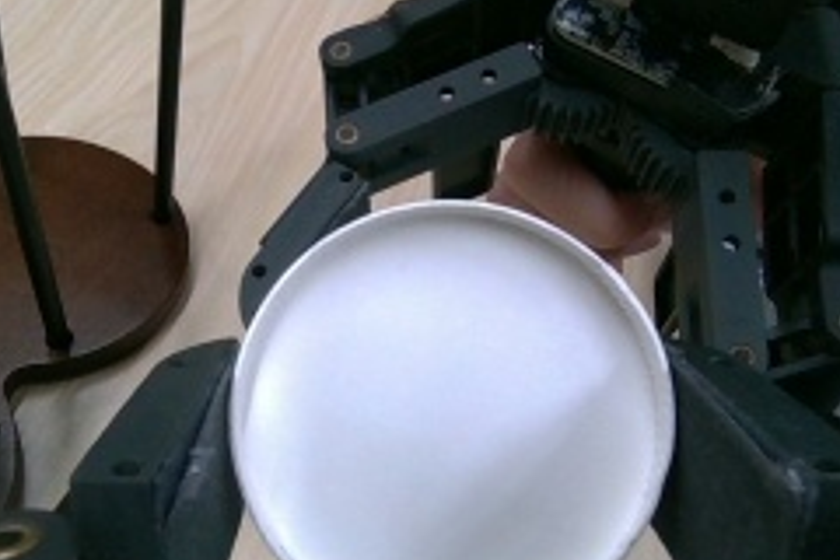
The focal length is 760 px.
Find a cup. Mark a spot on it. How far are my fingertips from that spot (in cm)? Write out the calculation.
Where the fingertips would meet: pixel (436, 397), depth ≈ 11.4 cm
Cup: pixel (456, 407), depth ≈ 8.9 cm
Forward = object depth - fingertip depth = 8.9 - 11.4 = -2.5 cm
Right of the fingertips ≈ 0.0 cm
Down from the fingertips ≈ 0.0 cm
Distance = sqrt(forward^2 + right^2 + down^2) = sqrt((-2.5)^2 + 0.0^2 + 0.0^2) = 2.5 cm
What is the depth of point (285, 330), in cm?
9.0
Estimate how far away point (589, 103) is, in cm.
16.7
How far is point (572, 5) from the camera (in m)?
0.17
